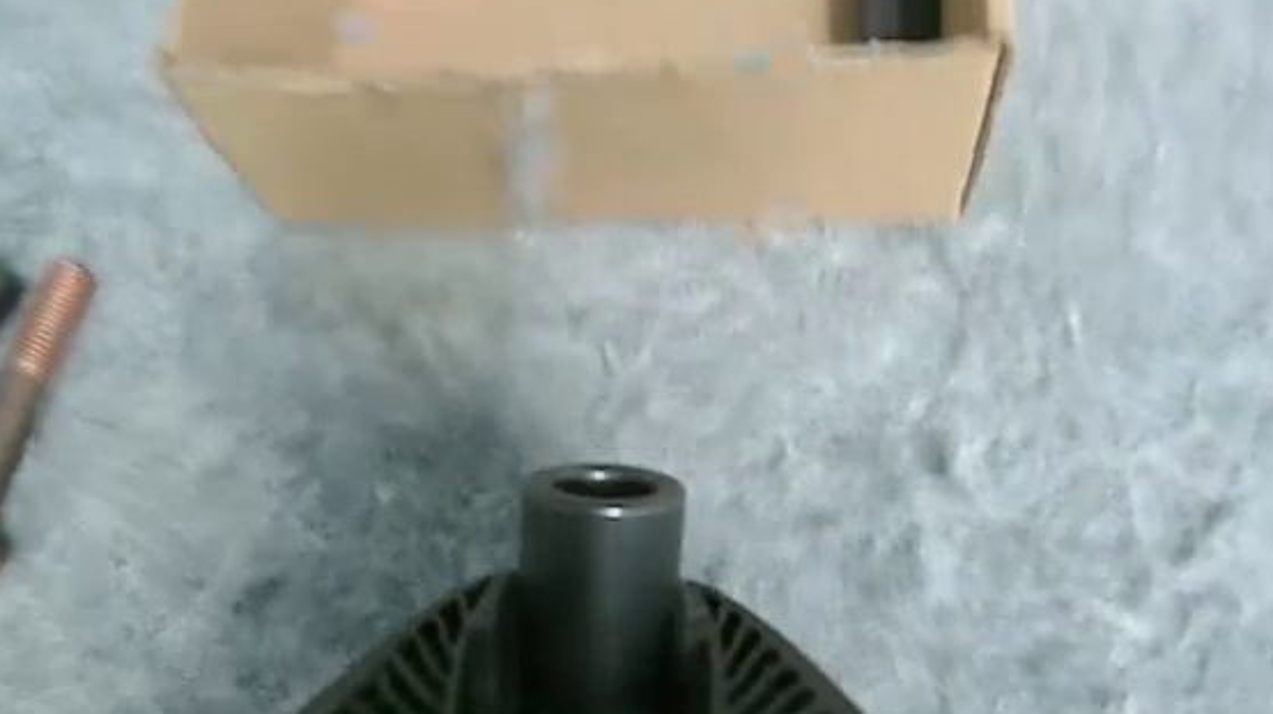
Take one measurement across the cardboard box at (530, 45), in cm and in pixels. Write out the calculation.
True span ≈ 14.6 cm
Endpoints: (168, 45), (1012, 45)
Span in pixels = 1012 - 168 = 844 px
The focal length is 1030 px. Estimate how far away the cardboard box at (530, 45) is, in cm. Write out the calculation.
Depth = focal length · true span / span in pixels = 1030 · 14.6 / 844 = 17.8 cm
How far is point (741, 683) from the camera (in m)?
0.108
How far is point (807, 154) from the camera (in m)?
0.196
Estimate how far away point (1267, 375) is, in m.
0.190
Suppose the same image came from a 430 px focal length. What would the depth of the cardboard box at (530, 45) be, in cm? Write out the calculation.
Depth = focal length · true span / span in pixels = 430 · 14.6 / 844 = 7.4 cm
